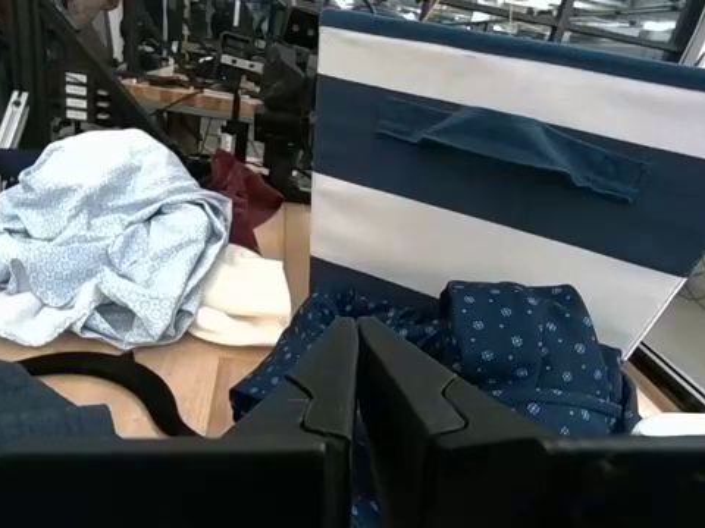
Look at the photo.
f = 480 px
Where along the depth axis is the spot at (604,206), counting from the camera? In centimetres, please. -> 33.7
Where along the depth axis is the spot at (329,405), counting from the camera? In centimetres, please. -> 6.6
Where along the depth axis is the spot at (481,162), counting from the camera? In centimetres, please. -> 33.6
Where along the depth axis is the spot at (13,28), counting from the camera? In centimetres, please. -> 58.7
Where along the depth axis is the spot at (281,68), counting from the camera? In centimetres, please. -> 54.2
Where along the depth axis is the spot at (614,165), counting from the camera? In centimetres, please. -> 32.2
